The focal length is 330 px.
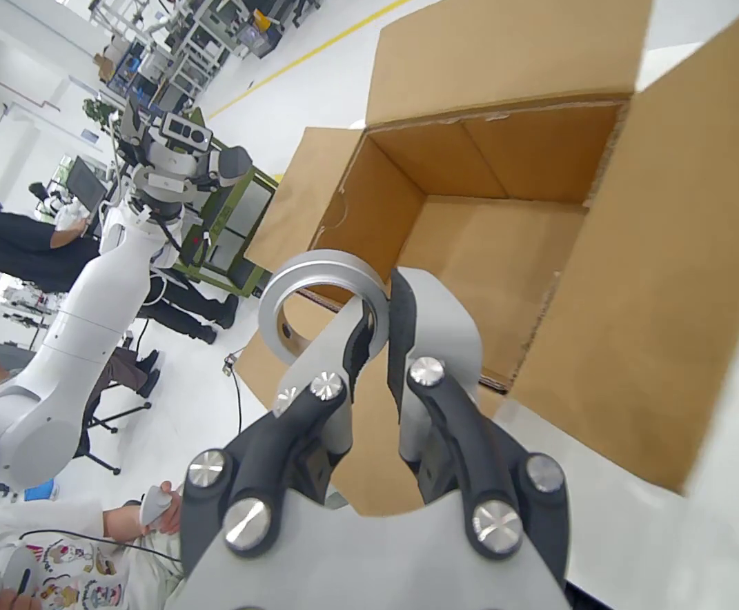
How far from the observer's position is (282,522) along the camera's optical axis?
0.06 meters

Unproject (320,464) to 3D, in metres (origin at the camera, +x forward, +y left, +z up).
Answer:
(0.083, 0.013, -0.040)

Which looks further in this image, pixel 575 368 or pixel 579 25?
pixel 579 25

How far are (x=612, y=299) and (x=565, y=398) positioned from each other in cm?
6.0

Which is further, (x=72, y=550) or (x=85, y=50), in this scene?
(x=85, y=50)

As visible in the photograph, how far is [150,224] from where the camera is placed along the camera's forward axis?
0.45m

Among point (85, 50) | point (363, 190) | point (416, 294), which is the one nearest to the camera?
point (416, 294)

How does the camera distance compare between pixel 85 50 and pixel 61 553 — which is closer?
pixel 61 553

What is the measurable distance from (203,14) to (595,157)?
5.57 metres

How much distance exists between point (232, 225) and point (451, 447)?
227.6cm

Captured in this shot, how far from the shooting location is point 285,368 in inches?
13.84

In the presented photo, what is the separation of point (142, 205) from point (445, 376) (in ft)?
1.61

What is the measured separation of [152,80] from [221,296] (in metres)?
4.77

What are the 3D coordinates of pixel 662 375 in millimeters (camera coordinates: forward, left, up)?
(127, -120, -29)

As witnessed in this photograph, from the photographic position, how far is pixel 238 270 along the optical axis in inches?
76.46

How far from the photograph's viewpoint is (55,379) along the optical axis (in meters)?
0.40

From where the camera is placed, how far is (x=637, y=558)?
0.25m

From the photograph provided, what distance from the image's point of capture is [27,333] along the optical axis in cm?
456.0

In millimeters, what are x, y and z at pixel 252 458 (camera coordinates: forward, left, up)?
(69, 25, -32)

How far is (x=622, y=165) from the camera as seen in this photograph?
0.655 feet

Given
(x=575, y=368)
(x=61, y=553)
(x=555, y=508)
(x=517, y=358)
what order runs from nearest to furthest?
(x=555, y=508)
(x=575, y=368)
(x=517, y=358)
(x=61, y=553)

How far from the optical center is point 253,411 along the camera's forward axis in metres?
1.68

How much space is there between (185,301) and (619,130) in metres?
2.17
